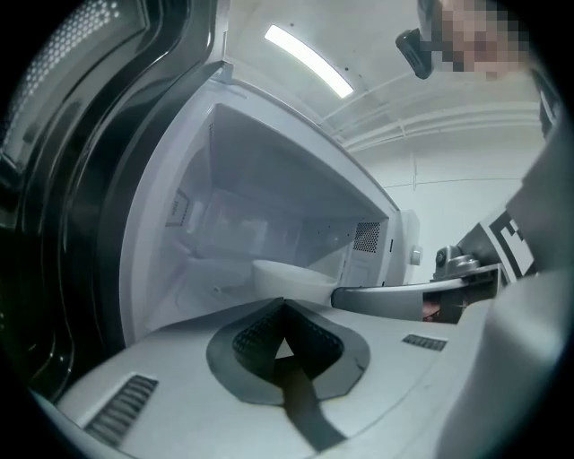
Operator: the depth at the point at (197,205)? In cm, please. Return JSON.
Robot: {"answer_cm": 25.8}
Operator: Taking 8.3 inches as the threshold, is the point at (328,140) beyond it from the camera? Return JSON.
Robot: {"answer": false}
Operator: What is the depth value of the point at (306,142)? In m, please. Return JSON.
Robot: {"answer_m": 0.114}
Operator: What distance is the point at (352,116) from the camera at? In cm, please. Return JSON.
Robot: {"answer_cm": 196.6}
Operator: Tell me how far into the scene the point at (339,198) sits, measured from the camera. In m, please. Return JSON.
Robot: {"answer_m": 0.199}
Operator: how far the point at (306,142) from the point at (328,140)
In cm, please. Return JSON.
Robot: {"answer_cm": 3.2}
